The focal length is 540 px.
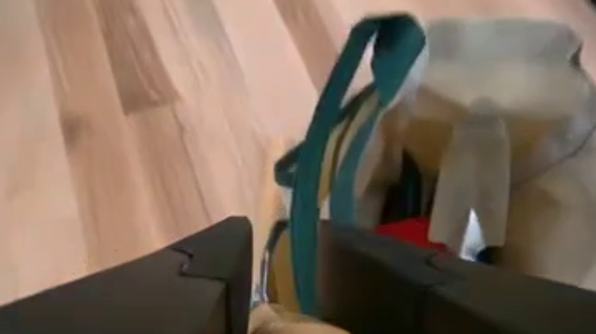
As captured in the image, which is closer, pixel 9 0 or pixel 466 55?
pixel 466 55

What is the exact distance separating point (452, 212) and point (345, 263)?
0.555ft

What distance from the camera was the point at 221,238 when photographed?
8.4cm

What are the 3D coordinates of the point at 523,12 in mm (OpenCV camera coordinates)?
(169, -118, 425)

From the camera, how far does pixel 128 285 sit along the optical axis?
0.056m

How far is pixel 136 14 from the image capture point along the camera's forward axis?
15.64 inches

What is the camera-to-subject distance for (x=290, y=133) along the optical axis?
1.191 feet

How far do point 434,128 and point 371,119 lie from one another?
6.7 cm

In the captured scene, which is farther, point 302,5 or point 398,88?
point 302,5

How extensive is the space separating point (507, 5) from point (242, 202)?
0.846ft

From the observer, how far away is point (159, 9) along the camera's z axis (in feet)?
1.316

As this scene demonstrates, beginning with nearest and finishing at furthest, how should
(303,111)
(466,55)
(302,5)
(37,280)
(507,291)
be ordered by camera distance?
(507,291), (466,55), (37,280), (303,111), (302,5)

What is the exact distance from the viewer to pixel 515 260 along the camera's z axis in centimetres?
24.0

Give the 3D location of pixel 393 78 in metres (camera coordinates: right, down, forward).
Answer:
(0.035, -0.034, 0.209)

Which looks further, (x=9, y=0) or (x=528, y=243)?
(x=9, y=0)

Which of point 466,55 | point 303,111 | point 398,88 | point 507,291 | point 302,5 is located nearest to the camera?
point 507,291

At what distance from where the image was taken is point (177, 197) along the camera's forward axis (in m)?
0.336

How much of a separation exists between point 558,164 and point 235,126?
0.195 m

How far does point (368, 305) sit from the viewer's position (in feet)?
0.259

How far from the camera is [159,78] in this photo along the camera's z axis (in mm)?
373

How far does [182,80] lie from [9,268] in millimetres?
169

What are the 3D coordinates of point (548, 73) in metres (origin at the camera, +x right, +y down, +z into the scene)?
(0.103, -0.039, 0.235)

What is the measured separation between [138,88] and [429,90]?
21.2 cm
